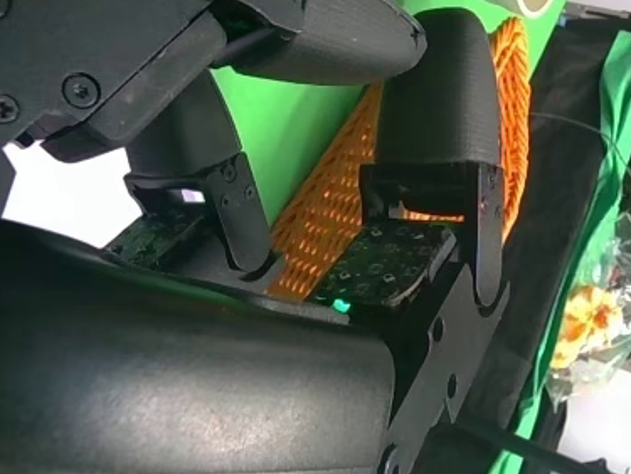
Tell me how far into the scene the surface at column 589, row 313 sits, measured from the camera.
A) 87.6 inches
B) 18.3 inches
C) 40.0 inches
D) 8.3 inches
C
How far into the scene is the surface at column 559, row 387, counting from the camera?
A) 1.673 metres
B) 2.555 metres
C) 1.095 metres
C
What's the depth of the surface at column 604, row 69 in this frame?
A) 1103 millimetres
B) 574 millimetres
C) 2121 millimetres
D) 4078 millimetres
A
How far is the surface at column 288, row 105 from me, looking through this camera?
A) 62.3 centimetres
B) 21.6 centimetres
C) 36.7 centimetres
C
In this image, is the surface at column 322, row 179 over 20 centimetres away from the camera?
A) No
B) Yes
B
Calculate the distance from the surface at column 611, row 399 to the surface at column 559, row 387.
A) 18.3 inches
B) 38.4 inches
B
